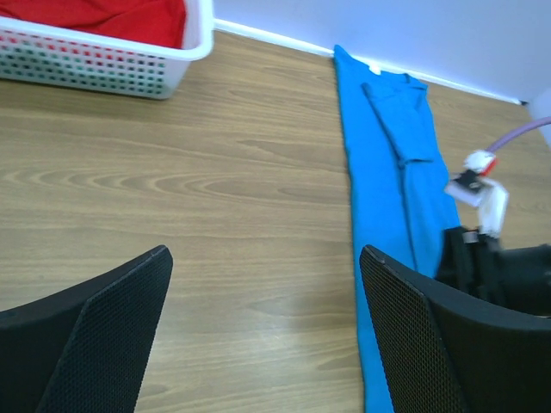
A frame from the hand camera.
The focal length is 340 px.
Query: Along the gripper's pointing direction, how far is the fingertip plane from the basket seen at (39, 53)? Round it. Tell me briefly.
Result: 26 centimeters.
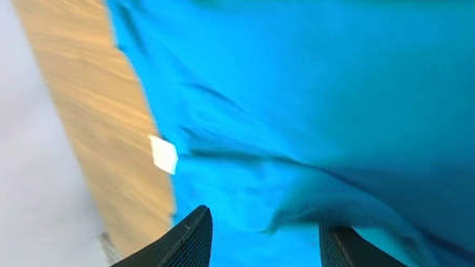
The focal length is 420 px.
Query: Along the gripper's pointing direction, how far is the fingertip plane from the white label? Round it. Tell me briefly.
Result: 12 centimeters.
